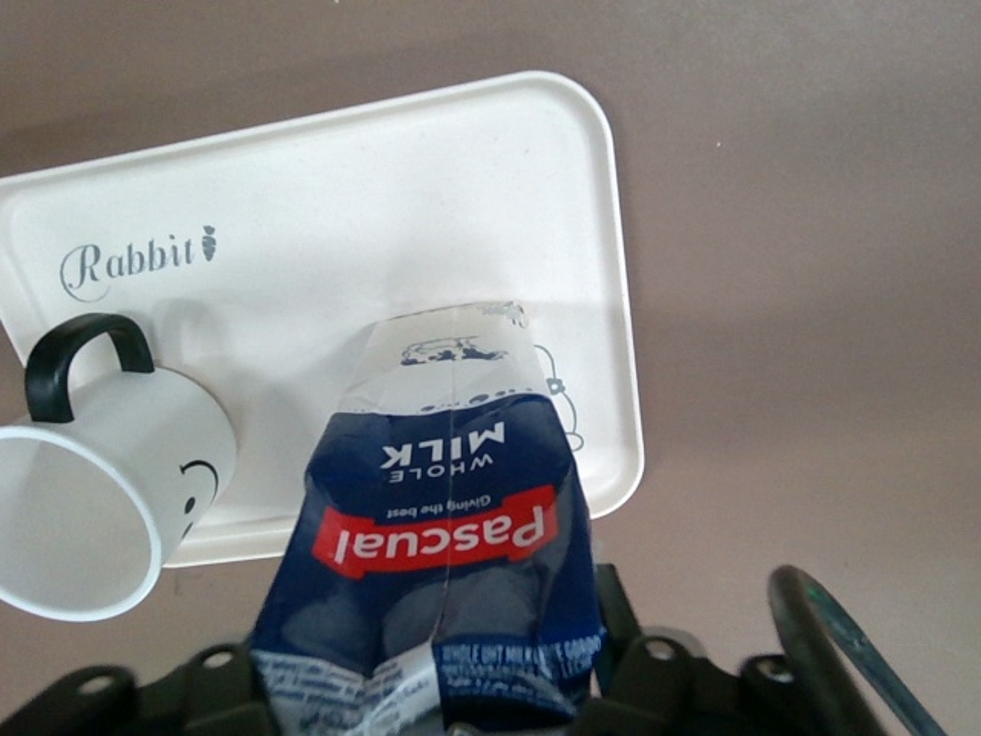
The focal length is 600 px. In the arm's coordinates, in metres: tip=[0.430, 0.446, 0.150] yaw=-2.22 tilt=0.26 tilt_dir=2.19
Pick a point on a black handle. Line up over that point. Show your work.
Black handle: pixel (46, 379)
Spot straight below the gripper: (493, 382)
Gap right in the picture ≈ -0.174 m
Gap up in the picture ≈ 0.027 m
Picture right, in the arm's axes = (cos(yaw), sin(yaw)) = (cos(-2.22), sin(-2.22)) = (-0.605, -0.797)
Picture up, in the arm's axes = (-sin(yaw), cos(yaw)) = (0.797, -0.605)
Move = gap right · picture right + gap up · picture up = -0.174 · (-0.605, -0.797) + 0.027 · (0.797, -0.605) = (0.127, 0.122) m
Target = tip + move = (0.430, 0.446) + (0.127, 0.122) = (0.557, 0.568) m
Distance to move = √(0.127² + 0.122²) = 0.176 m
Lined up before moving (within 0.02 m)? 0.176 ≥ 0.02, so no
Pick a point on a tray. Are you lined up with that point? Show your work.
Tray: pixel (256, 246)
Spot straight below the gripper: (493, 382)
Gap right in the picture ≈ -0.112 m
Gap up in the picture ≈ 0.070 m
Picture right, in the arm's axes = (cos(yaw), sin(yaw)) = (cos(-2.22), sin(-2.22)) = (-0.605, -0.797)
Picture up, in the arm's axes = (-sin(yaw), cos(yaw)) = (0.797, -0.605)
Move = gap right · picture right + gap up · picture up = -0.112 · (-0.605, -0.797) + 0.070 · (0.797, -0.605) = (0.124, 0.047) m
Target = tip + move = (0.430, 0.446) + (0.124, 0.047) = (0.554, 0.493) m
Distance to move = √(0.124² + 0.047²) = 0.133 m
Lined up (within 0.02 m)? 0.133 ≥ 0.02, so no
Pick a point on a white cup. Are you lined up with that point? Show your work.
White cup: pixel (111, 471)
Spot straight below the gripper: (493, 382)
Gap right in the picture ≈ -0.145 m
Gap up in the picture ≈ -0.006 m
Picture right, in the arm's axes = (cos(yaw), sin(yaw)) = (cos(-2.22), sin(-2.22)) = (-0.605, -0.797)
Picture up, in the arm's axes = (-sin(yaw), cos(yaw)) = (0.797, -0.605)
Move = gap right · picture right + gap up · picture up = -0.145 · (-0.605, -0.797) + (-0.006) · (0.797, -0.605) = (0.083, 0.119) m
Target = tip + move = (0.430, 0.446) + (0.083, 0.119) = (0.513, 0.565) m
Distance to move = √(0.083² + 0.119²) = 0.145 m
Lined up (within 0.02 m)? 0.145 ≥ 0.02, so no
